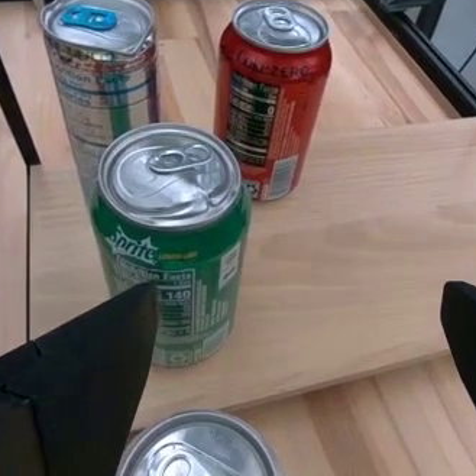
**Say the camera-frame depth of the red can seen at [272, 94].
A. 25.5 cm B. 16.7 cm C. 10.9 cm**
A

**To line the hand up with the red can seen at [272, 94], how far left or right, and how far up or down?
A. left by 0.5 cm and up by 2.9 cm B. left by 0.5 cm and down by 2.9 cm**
A

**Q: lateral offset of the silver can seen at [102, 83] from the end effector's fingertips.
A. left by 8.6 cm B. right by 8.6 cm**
A

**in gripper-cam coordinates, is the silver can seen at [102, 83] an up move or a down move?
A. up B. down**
A

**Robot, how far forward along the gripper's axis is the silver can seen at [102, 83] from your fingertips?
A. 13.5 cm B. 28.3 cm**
A

